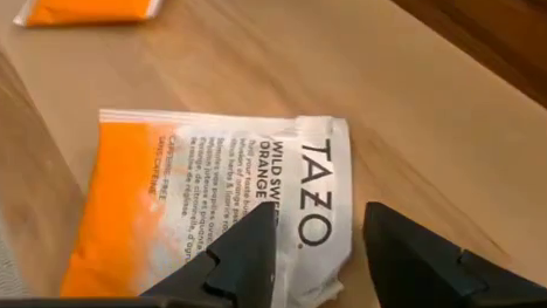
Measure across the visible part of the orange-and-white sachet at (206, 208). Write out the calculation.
Actual size ≈ 8.1 cm
Edges: (90, 188), (350, 233)
Size in the image = √((350 - 90)² + (233 - 188)²) = 264 px
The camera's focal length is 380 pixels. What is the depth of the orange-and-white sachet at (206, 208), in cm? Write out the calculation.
Distance from the camera = focal length · actual size / size in the image = 380 · 8.1 / 264 = 11.7 cm
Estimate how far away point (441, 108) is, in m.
0.125
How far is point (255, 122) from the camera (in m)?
0.126
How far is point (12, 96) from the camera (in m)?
0.138
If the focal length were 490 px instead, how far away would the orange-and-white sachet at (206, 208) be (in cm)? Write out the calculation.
Distance from the camera = focal length · actual size / size in the image = 490 · 8.1 / 264 = 15.0 cm
